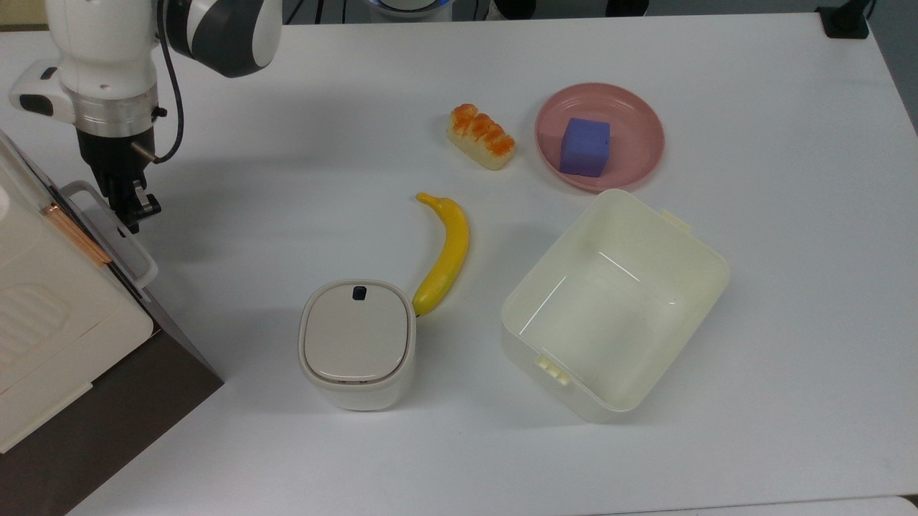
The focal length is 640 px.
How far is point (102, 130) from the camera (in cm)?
63.0
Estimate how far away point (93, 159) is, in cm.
66.7
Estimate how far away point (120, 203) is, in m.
0.735
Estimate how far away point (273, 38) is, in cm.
64.7
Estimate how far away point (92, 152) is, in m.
0.659
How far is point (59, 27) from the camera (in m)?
0.555
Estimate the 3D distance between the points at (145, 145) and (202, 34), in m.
0.144
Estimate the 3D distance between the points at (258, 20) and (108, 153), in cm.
21.1
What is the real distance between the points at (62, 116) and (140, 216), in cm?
12.9
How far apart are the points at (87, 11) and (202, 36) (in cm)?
10.2
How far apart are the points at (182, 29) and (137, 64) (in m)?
0.056
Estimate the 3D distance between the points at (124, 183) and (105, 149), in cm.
5.3
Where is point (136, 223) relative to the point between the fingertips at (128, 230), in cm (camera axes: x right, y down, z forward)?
1.9, -0.7, -1.7
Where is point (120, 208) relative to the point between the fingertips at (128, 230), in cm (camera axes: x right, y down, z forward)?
1.9, -2.3, -5.5
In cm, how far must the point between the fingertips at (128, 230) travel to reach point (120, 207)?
6.3
